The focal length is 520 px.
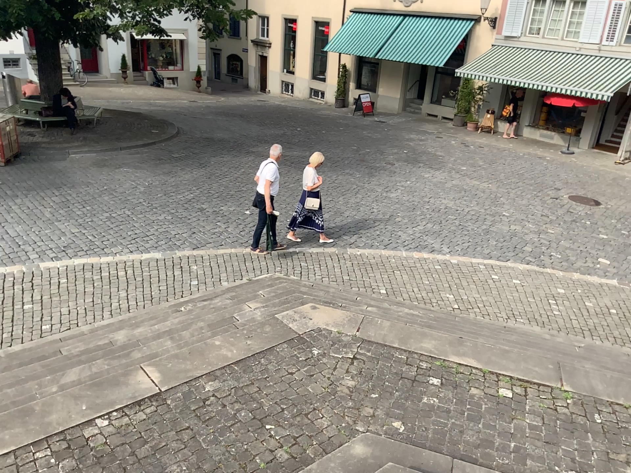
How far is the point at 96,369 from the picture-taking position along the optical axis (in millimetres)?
3877

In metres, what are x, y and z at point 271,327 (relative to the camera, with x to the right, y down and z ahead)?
(-0.33, 0.76, 4.37)

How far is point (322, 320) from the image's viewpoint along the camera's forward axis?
447 centimetres

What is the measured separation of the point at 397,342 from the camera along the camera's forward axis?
13.9 ft

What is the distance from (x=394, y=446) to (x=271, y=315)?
6.10 ft

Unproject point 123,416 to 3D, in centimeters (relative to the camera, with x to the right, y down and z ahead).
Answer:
(-118, 113, 329)

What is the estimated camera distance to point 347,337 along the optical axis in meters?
4.24

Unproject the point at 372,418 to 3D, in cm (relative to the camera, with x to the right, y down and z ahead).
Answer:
(40, 117, 336)

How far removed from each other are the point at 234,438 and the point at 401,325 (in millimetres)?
1890

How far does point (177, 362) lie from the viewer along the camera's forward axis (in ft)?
12.7

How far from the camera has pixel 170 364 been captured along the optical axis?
150 inches

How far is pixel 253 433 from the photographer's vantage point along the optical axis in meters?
3.17

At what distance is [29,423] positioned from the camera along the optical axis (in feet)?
10.3

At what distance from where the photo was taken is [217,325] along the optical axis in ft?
14.8
